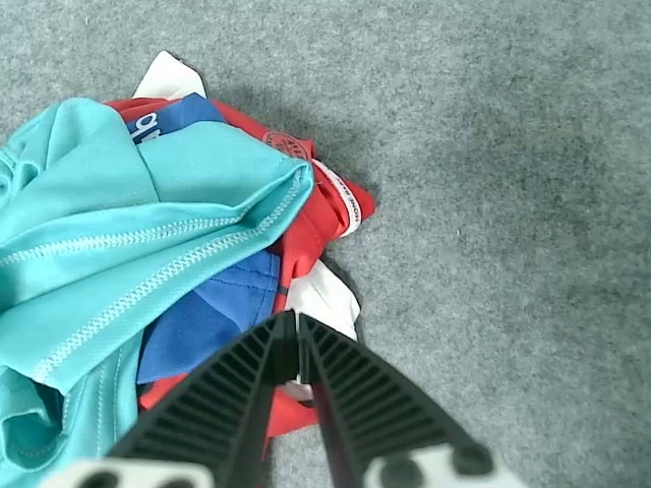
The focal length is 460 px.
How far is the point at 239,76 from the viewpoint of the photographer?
11.73 inches

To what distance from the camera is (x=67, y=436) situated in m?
0.200

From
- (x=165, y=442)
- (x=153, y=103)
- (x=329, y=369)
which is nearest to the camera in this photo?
(x=165, y=442)

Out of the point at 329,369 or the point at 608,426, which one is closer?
the point at 329,369

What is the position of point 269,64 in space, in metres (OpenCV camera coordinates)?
(-0.035, -0.115, 0.294)

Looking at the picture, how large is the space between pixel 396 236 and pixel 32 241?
18.4cm

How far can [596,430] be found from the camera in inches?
9.70

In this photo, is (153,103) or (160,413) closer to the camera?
(160,413)

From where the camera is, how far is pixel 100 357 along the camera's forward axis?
179 mm

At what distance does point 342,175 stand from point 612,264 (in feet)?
0.516

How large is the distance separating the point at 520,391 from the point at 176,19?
317 millimetres

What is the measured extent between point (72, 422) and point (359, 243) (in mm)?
170

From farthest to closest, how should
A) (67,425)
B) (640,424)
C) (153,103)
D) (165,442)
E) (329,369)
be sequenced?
(153,103)
(640,424)
(67,425)
(329,369)
(165,442)

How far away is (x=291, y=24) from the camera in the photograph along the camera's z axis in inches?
11.49

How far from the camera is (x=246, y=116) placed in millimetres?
267

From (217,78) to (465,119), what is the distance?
0.160 metres

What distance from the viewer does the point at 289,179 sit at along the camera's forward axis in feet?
0.698

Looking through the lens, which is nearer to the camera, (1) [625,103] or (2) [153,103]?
(1) [625,103]

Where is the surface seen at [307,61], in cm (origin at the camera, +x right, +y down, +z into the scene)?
(-1.0, -11.5, 28.9)

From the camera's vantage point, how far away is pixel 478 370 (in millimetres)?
260

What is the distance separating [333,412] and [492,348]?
0.194 metres

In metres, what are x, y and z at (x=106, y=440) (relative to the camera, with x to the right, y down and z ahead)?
(-0.095, 0.085, 0.200)

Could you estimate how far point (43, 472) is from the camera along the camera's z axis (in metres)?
0.198
